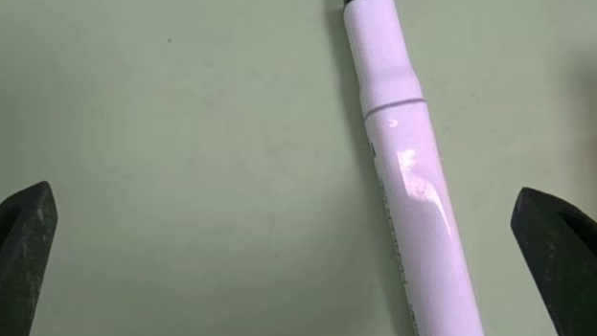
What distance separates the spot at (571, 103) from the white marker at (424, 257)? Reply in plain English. The straight-line distance between the spot at (571, 103) and the white marker at (424, 257) is 2.7 inches.
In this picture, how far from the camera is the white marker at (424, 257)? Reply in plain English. The depth of the white marker at (424, 257) is 6.3 inches.
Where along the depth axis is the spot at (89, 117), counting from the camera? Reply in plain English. The camera is separated from the spot at (89, 117) by 6.9 inches.
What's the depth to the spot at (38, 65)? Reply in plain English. From the viewpoint of this photo, the spot at (38, 65) is 7.0 inches away.
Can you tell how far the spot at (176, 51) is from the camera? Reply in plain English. The distance between the lens and the spot at (176, 51) is 7.2 inches.
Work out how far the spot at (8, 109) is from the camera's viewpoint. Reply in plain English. The camera sees the spot at (8, 109) at a depth of 6.8 inches.
